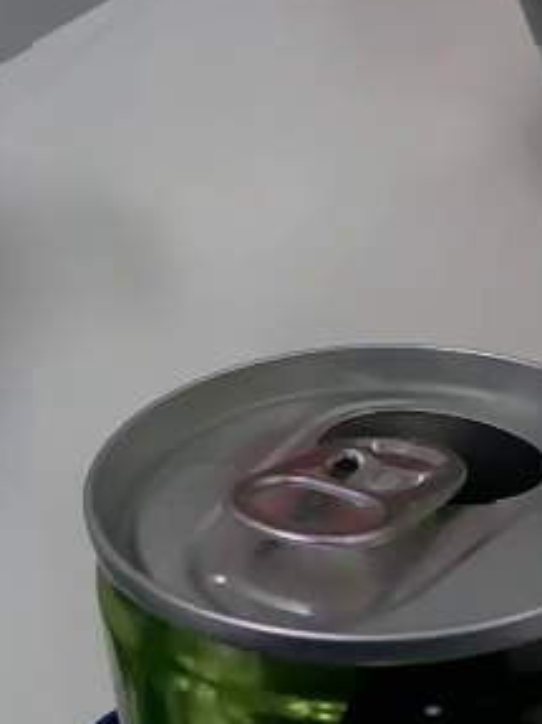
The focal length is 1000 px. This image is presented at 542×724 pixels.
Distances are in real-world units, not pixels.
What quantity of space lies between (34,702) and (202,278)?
8.79 inches

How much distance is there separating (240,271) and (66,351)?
3.74 inches

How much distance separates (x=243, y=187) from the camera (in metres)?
0.55

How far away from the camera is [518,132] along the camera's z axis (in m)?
0.47

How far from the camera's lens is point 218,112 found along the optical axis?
2.073ft

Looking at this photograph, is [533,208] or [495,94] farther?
[495,94]

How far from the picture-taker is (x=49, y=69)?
2.695 feet

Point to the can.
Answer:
(384, 672)

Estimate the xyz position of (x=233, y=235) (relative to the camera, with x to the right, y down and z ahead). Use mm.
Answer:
(-19, -65, 517)

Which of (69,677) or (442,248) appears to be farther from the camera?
(442,248)

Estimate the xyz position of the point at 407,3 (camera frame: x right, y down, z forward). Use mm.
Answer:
(87, -228, 627)

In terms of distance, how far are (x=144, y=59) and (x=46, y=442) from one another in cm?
39.2

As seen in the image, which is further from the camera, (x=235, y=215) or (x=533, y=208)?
(x=235, y=215)

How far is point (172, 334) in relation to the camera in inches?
18.70

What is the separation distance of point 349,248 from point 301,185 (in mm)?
74

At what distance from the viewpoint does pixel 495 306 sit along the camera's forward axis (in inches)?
15.47

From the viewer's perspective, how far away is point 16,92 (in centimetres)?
81.1

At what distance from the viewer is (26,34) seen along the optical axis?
5.277 feet
